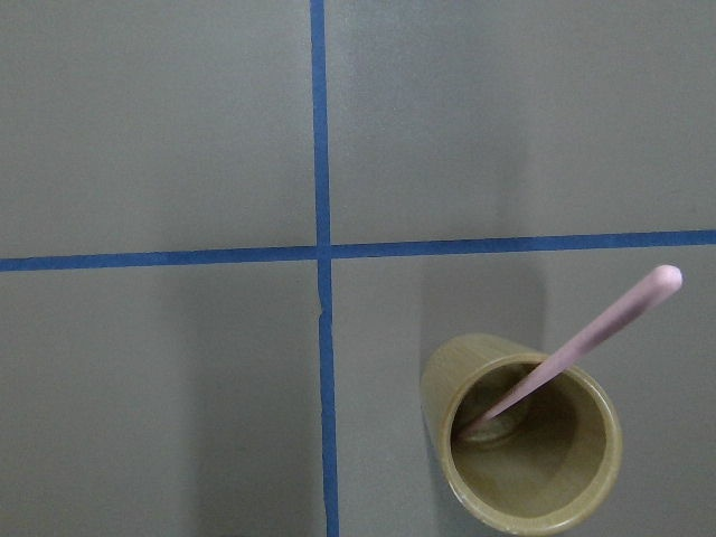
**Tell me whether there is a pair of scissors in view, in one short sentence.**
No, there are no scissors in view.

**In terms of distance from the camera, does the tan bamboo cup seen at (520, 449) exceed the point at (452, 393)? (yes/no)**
Yes.

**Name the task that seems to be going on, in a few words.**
Placing a stick in a cup, or taking it out

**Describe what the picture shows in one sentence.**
A tan cup with a pink stick leaning in it stands on a grey surface marked with crossing blue lines.

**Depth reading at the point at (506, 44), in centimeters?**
Roughly 36.9 cm.

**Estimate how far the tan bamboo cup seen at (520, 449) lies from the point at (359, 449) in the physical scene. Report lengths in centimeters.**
Roughly 11.1 cm.

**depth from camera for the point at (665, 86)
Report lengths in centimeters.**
Roughly 36.3 cm.

